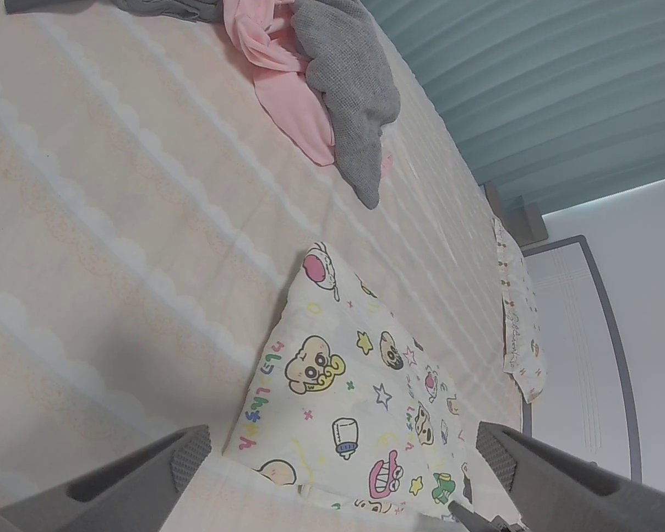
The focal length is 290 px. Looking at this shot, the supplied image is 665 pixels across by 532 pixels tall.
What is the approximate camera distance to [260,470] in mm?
162

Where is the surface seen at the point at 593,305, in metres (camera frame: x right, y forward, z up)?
(1.226, 1.030, -0.159)

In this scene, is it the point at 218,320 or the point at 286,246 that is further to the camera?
the point at 286,246

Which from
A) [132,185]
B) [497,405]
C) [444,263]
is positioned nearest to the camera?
[132,185]

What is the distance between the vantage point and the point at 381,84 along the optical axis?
0.317 metres

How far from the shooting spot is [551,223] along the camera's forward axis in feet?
4.951

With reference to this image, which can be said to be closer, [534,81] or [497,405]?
[497,405]

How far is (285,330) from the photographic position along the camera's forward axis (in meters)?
0.218

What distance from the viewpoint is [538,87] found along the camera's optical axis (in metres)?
1.099

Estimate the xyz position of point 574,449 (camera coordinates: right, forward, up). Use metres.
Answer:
(0.906, 0.721, -0.669)

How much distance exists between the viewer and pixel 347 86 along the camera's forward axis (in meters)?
0.285

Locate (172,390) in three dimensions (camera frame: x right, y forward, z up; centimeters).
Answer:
(-10.5, 16.0, -7.8)

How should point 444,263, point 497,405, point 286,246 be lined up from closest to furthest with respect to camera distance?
point 286,246, point 444,263, point 497,405

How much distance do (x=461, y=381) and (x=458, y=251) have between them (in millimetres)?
339

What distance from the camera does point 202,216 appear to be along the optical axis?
0.217m

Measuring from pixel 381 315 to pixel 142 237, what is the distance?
0.234 meters

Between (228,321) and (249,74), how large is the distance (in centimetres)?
29.1

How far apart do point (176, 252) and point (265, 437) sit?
0.145 metres

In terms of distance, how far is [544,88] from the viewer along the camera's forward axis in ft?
3.576

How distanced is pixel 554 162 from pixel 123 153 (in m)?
1.926

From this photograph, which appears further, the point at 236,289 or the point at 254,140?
the point at 254,140

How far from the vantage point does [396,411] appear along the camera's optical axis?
0.795 ft

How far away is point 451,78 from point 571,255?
1.122 metres
